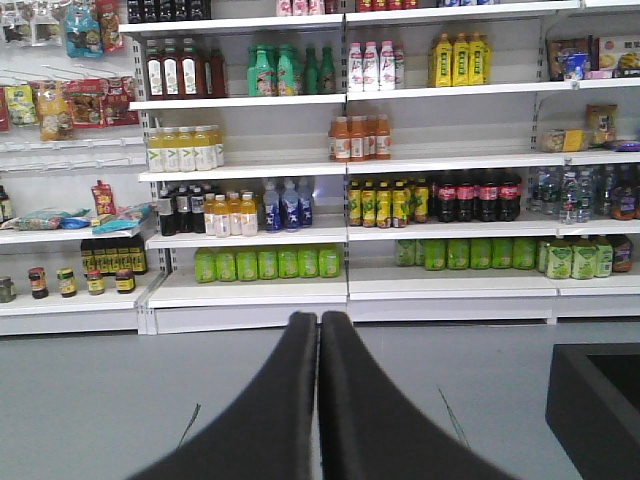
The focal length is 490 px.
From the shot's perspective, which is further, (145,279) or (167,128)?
(145,279)

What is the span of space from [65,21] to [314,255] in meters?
1.532

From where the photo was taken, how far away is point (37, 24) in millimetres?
2243

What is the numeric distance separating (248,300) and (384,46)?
1.216 meters

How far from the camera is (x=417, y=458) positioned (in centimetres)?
6.2

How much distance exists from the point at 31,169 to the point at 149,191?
1.842ft

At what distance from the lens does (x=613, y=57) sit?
2.149 meters

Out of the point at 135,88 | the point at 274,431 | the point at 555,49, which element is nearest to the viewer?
the point at 274,431

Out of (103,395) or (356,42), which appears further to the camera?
(356,42)

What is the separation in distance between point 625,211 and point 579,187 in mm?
225

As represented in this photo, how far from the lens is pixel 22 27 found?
7.375 ft

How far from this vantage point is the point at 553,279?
220.9cm

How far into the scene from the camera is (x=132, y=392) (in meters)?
1.800

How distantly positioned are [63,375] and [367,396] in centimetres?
216.9

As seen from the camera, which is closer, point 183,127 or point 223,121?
point 183,127

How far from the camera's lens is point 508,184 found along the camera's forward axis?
7.134 feet

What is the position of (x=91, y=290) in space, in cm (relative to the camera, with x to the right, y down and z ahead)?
(-103.7, 30.3, 229.8)

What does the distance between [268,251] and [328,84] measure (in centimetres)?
81.0

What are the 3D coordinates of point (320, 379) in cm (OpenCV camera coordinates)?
(0.1, 3.1, 9.8)

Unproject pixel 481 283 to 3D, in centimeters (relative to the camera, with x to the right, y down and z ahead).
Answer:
(73.3, 26.2, 221.2)

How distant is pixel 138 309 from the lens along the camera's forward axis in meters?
2.194

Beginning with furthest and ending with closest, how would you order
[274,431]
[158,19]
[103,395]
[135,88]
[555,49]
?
1. [135,88]
2. [555,49]
3. [158,19]
4. [103,395]
5. [274,431]

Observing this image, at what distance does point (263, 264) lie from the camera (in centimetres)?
232.8
